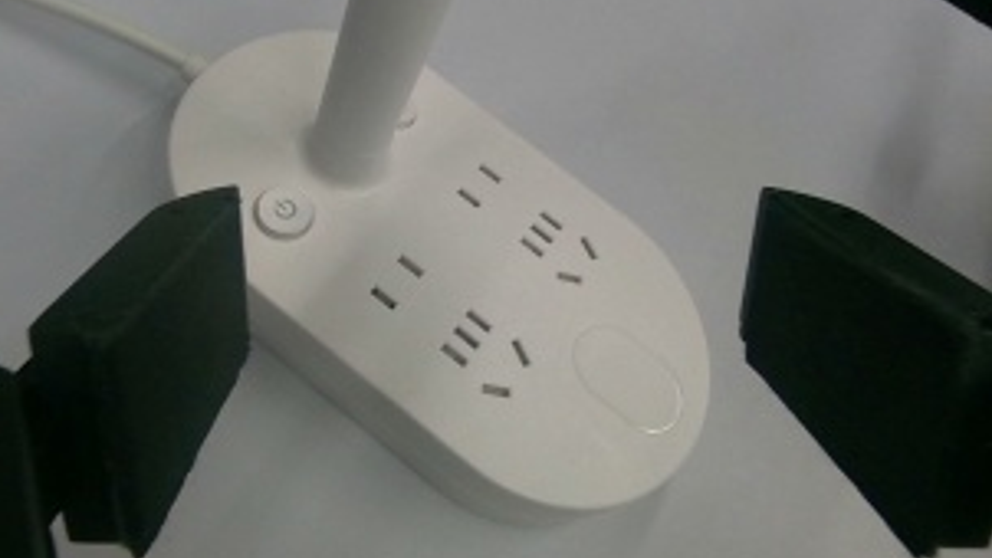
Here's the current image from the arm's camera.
direct distance the small button located at x=625, y=375–the power strip located at x=471, y=303 (cm) = 4.9
the small button located at x=625, y=375 length estimate (cm) = 3.5
distance camera to the power strip located at x=471, y=303 (cm) = 20.0
